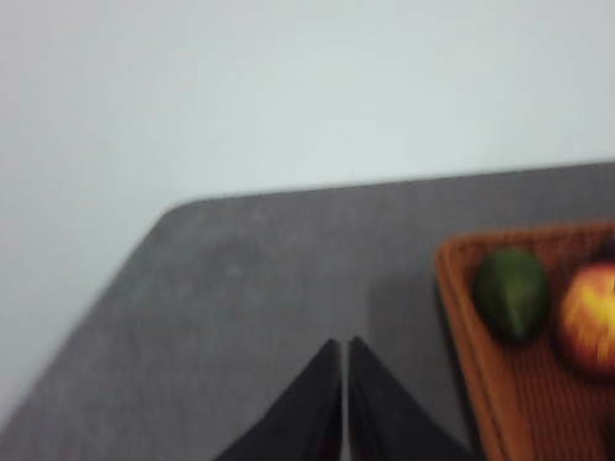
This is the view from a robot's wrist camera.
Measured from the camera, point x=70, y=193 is 0.778 m away.
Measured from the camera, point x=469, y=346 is 0.351 m away.
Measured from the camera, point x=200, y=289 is 0.575 m away.
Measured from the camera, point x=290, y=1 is 0.660 m away.
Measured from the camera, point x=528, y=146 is 0.734 m away.
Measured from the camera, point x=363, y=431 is 0.096 m away.
